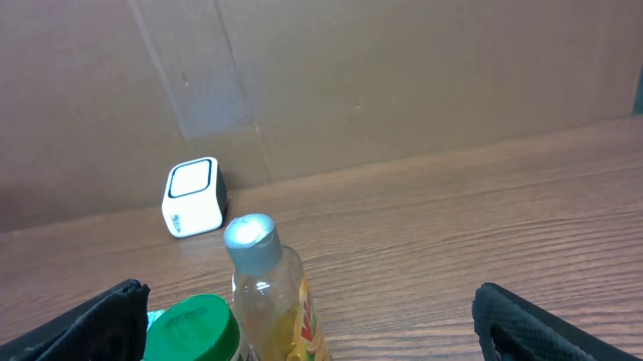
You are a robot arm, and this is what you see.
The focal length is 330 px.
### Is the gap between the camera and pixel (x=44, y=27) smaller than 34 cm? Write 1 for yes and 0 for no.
0

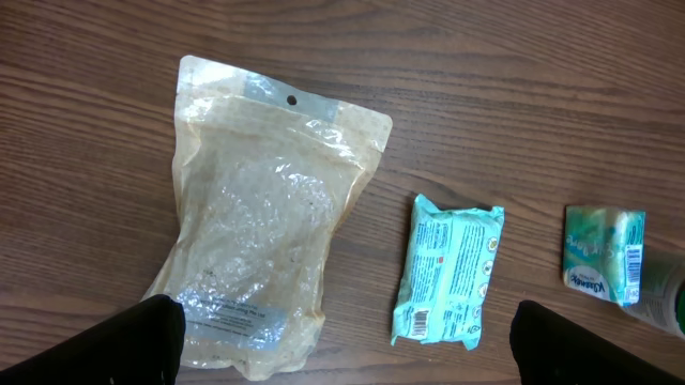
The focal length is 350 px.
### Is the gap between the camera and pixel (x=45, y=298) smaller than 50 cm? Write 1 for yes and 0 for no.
1

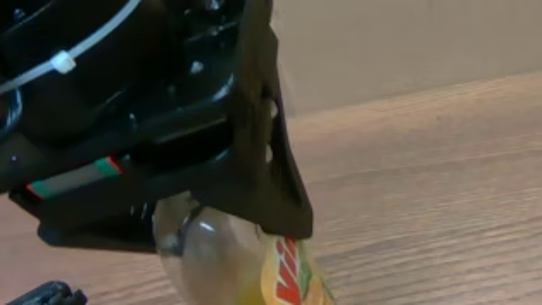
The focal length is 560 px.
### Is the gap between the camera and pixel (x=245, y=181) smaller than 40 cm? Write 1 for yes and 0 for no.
1

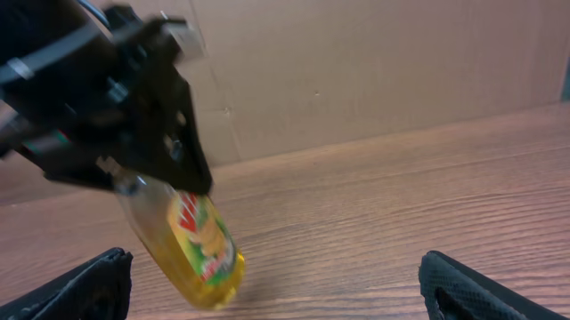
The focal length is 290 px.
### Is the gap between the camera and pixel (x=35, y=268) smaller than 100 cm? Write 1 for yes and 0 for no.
1

